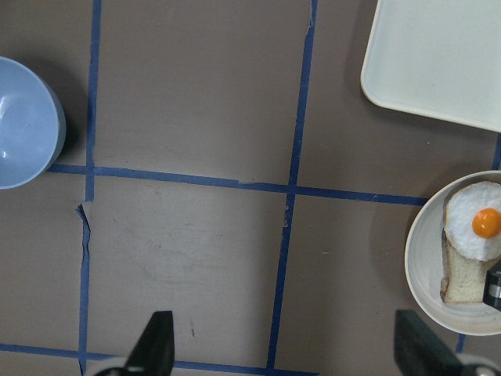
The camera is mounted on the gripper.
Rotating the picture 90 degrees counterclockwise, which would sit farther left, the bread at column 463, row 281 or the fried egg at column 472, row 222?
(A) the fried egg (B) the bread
A

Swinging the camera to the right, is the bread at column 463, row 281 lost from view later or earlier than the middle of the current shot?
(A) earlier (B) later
B

